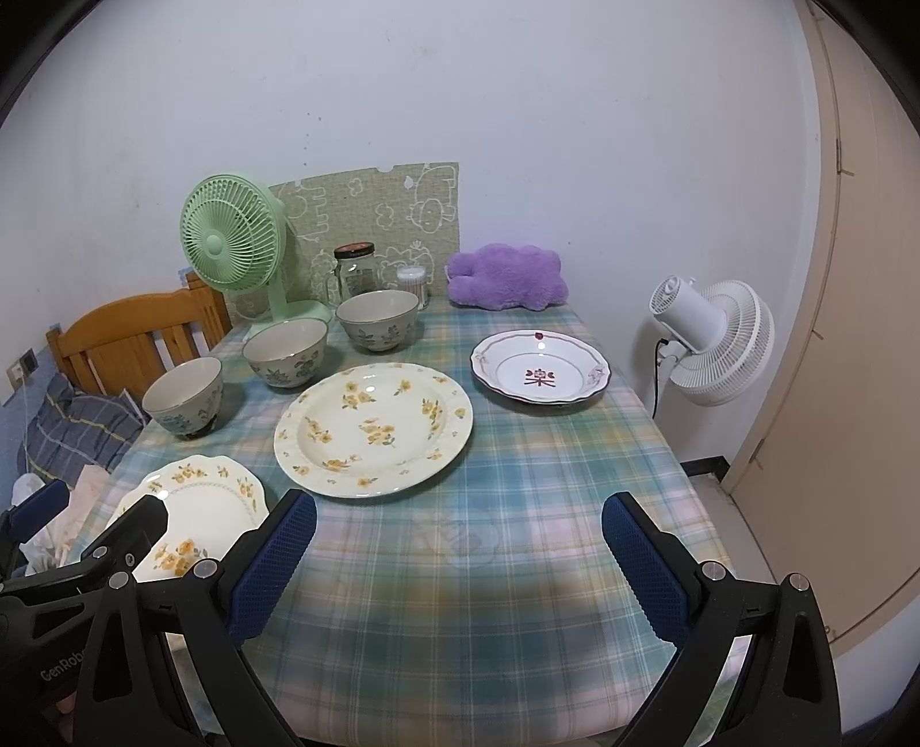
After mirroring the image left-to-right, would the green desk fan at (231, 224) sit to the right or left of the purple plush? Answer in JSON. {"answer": "right"}
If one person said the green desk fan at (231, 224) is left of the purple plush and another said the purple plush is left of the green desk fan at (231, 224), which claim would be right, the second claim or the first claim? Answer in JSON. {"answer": "the first claim"}
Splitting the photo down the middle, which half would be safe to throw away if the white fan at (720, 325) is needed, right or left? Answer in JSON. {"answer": "left"}
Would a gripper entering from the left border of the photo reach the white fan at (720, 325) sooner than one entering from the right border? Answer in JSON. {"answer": "no"}
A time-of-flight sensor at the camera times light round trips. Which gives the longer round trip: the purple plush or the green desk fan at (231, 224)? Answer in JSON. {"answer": "the purple plush"}
